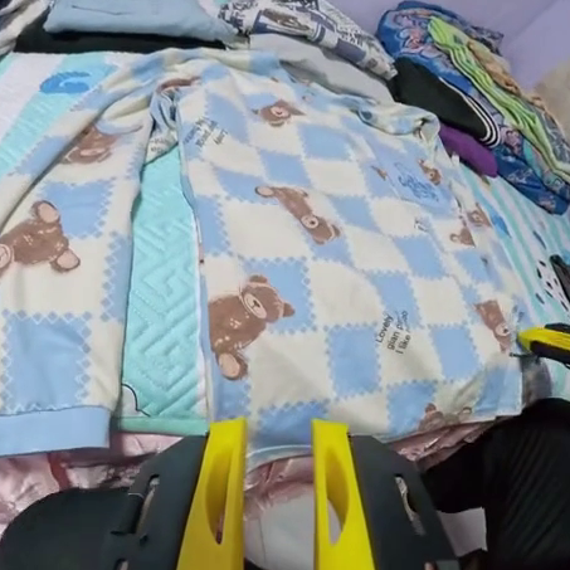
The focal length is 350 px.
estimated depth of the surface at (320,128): 27in
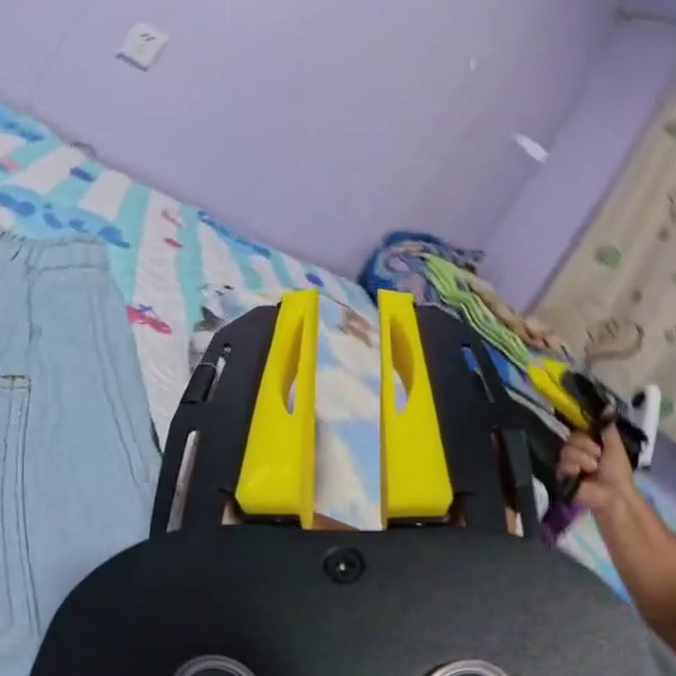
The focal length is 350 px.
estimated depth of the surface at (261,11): 32in
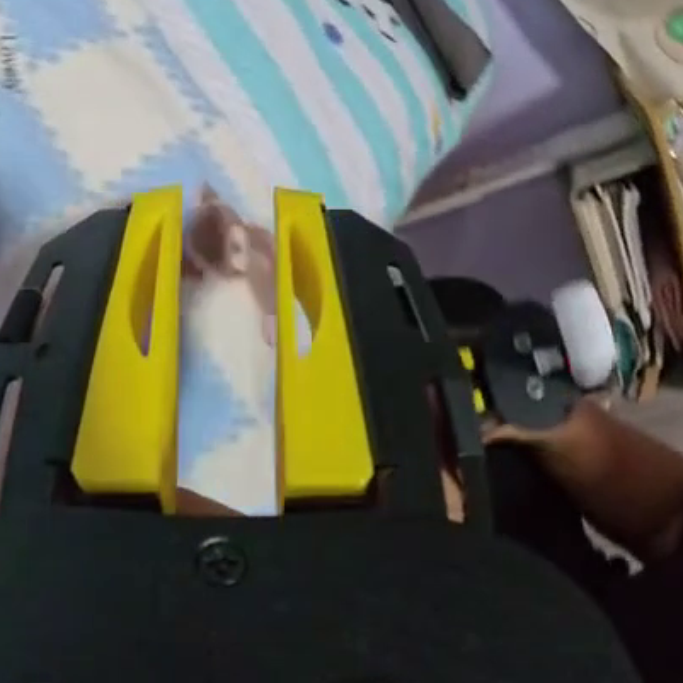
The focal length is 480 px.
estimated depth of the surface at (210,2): 13in
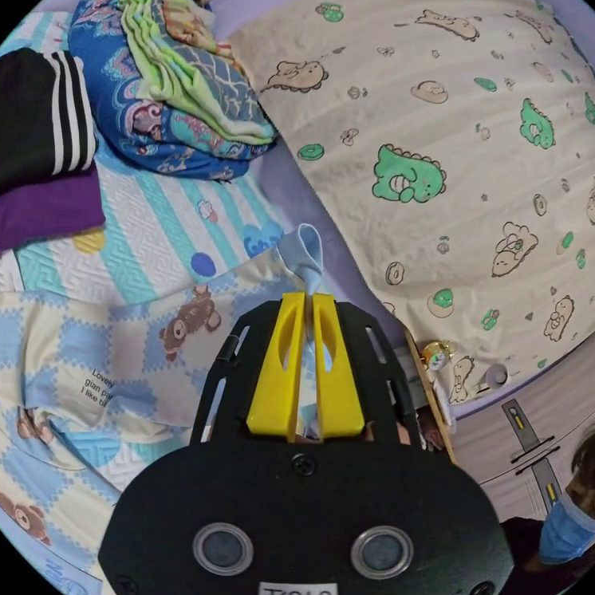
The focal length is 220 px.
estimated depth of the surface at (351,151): 26in
